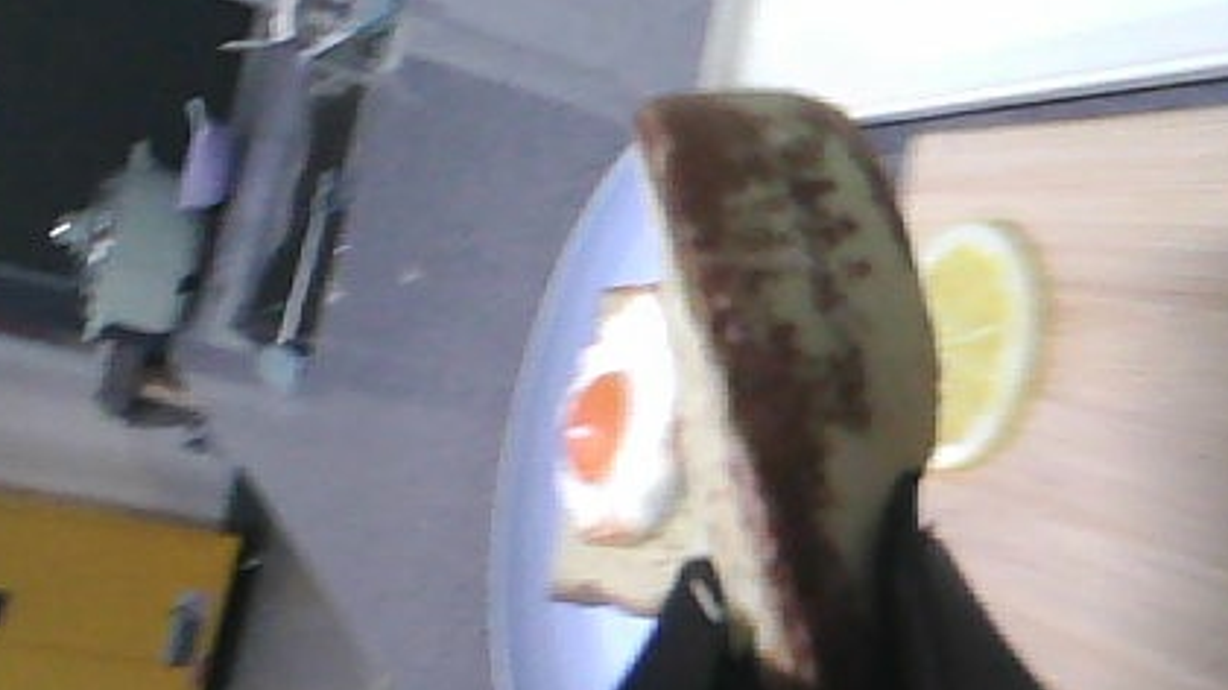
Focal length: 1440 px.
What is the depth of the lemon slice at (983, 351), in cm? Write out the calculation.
True size ≈ 5.4 cm
Edges: (976, 222), (989, 450)
Size in pixels = √((989 − 976)² + (450 − 222)²) = 228 px
Depth = focal length × true size / size in pixels = 1440 × 5.4 / 228 = 34.1 cm
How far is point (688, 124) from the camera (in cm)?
11.4
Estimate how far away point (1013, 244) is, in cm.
32.1
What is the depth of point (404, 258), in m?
0.931
